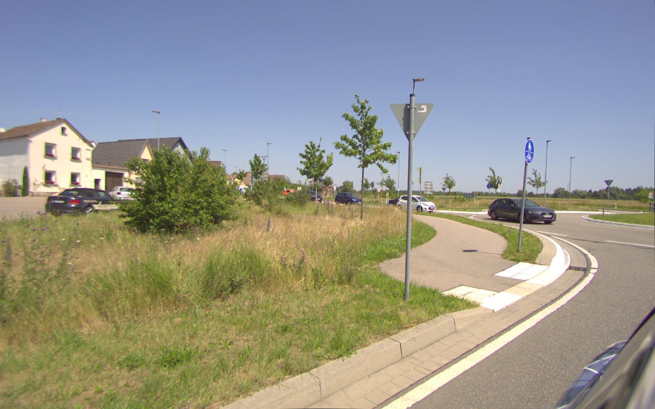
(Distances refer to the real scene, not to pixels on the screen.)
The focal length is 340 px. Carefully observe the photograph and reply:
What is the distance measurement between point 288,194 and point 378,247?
1673 cm

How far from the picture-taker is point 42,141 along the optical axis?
33.8 meters

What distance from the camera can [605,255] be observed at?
8.66 metres

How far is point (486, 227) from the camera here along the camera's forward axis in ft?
52.8

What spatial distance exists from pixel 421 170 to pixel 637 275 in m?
22.9

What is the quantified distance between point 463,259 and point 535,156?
3.41 meters

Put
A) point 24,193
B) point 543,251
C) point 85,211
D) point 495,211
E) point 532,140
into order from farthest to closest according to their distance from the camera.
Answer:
point 24,193 → point 495,211 → point 85,211 → point 532,140 → point 543,251

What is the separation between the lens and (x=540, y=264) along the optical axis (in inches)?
292

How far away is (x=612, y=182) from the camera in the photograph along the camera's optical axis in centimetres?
4022

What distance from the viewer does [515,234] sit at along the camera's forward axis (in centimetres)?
1229

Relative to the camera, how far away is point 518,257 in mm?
8059

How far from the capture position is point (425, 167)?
29148 millimetres

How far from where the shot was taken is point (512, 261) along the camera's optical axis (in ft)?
25.2

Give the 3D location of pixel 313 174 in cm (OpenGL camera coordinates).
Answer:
(-88, 222, -3009)

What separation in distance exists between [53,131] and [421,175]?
121 feet

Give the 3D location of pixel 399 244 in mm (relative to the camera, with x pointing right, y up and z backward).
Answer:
(2222, -1235, -9781)

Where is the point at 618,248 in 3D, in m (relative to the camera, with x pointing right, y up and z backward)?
(8.60, -1.34, -9.86)

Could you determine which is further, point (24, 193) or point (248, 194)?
point (24, 193)

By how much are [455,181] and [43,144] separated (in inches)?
2881

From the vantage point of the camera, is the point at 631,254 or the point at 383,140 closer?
the point at 631,254

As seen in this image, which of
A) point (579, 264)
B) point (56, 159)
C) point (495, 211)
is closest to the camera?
point (579, 264)

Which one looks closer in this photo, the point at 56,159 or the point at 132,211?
the point at 132,211

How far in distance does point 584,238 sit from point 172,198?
45.3 ft
